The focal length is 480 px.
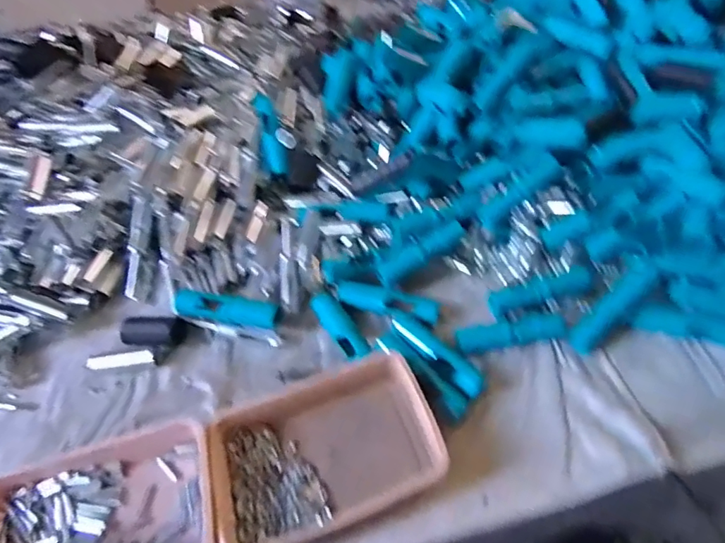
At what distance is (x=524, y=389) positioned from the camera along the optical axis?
501 mm

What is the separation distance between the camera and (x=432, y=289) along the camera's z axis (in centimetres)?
60.1

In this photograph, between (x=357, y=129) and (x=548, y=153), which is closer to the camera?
(x=548, y=153)

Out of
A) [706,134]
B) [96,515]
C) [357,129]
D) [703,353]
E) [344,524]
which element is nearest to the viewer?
[344,524]

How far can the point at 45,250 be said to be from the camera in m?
0.65

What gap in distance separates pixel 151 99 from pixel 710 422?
2.904 ft

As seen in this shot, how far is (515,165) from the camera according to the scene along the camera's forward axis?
630mm

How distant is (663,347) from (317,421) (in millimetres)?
398

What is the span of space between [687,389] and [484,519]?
0.28m

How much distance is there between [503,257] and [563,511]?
0.30 meters

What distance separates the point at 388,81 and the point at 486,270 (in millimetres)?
309

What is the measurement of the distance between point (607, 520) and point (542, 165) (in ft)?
1.36

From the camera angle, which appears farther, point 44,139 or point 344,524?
point 44,139

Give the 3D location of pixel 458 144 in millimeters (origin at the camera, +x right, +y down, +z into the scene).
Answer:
(131, -168, 632)

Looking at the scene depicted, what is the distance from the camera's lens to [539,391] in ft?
1.64

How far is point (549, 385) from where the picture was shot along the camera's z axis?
500 mm

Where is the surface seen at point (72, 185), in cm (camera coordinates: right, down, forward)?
(-37.9, -11.3, 69.6)

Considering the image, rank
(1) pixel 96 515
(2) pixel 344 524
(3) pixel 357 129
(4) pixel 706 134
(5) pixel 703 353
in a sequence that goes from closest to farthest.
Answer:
(2) pixel 344 524
(1) pixel 96 515
(5) pixel 703 353
(4) pixel 706 134
(3) pixel 357 129

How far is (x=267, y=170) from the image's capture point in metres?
0.71

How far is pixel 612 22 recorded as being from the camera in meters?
0.69

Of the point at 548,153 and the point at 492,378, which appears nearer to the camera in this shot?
the point at 492,378

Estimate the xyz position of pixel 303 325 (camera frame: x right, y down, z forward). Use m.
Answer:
(-0.066, 0.065, 0.587)

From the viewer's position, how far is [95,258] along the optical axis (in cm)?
63.0
